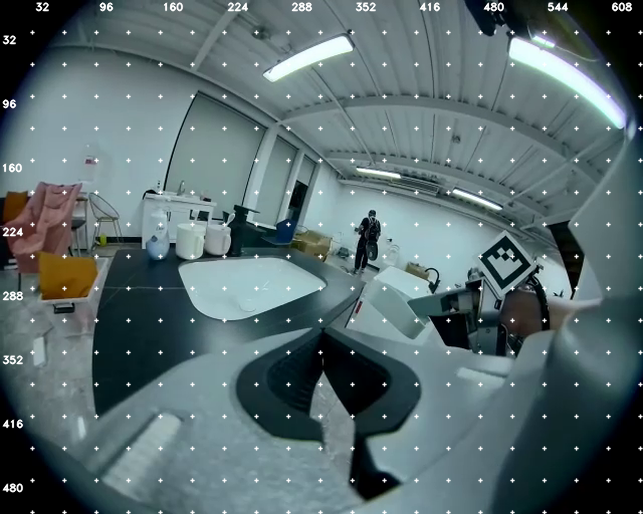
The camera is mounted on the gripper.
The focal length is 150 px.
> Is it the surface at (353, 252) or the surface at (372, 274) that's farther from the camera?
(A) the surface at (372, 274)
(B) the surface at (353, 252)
(B) the surface at (353, 252)
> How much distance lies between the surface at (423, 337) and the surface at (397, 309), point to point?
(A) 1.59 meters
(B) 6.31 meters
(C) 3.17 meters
(A) 1.59 meters
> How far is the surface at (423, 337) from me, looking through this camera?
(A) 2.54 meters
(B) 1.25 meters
(B) 1.25 meters
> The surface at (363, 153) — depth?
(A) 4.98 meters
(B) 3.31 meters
(B) 3.31 meters
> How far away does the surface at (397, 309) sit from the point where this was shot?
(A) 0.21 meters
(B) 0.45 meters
(A) 0.21 meters
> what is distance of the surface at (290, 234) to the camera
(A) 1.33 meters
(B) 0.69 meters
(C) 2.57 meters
(C) 2.57 meters
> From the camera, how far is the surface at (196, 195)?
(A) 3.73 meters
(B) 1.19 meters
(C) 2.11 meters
(C) 2.11 meters
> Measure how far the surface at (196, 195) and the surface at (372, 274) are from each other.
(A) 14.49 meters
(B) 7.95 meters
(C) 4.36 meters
(C) 4.36 meters
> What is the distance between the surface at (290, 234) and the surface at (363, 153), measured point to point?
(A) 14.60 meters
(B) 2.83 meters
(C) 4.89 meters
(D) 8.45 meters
(B) 2.83 meters
